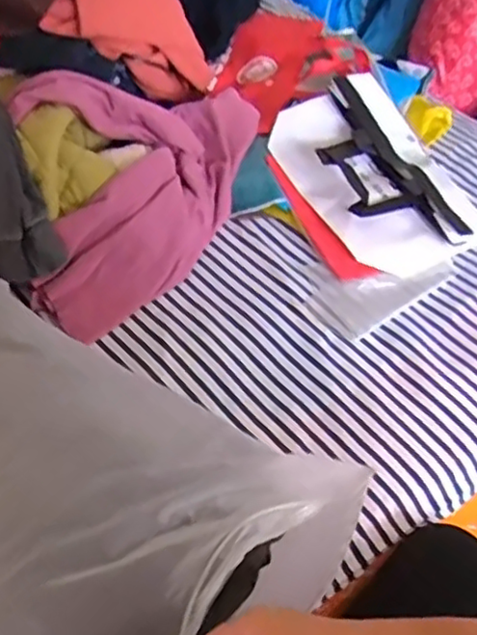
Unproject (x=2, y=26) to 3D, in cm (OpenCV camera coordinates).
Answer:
(-32.7, -39.4, 97.4)

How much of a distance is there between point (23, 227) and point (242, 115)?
16.67 inches

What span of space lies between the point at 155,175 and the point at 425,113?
0.54m

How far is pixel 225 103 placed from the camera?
1069 millimetres

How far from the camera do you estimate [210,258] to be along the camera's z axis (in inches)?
37.21

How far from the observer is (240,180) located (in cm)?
102.4

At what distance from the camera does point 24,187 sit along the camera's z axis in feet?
2.67

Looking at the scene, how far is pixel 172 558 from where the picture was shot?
445mm

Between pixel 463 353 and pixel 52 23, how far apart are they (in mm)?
702

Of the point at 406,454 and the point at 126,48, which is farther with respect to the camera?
the point at 126,48

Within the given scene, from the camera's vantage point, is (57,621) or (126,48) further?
(126,48)

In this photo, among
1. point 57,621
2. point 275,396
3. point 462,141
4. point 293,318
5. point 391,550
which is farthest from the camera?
point 462,141

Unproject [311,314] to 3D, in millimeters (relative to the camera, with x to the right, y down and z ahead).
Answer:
(98, -1, 873)

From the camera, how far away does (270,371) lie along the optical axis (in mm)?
807

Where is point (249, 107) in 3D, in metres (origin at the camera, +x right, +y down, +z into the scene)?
(0.017, -0.320, 1.081)

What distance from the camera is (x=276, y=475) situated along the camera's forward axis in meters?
0.52

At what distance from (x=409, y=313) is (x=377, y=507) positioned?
0.30m

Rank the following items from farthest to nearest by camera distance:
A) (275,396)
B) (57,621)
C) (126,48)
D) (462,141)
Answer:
(462,141) → (126,48) → (275,396) → (57,621)

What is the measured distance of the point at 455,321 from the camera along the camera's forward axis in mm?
877

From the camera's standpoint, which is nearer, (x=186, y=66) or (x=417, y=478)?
(x=417, y=478)

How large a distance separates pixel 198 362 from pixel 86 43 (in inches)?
18.99

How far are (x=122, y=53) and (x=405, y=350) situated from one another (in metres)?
0.59

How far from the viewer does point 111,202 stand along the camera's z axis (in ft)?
2.76
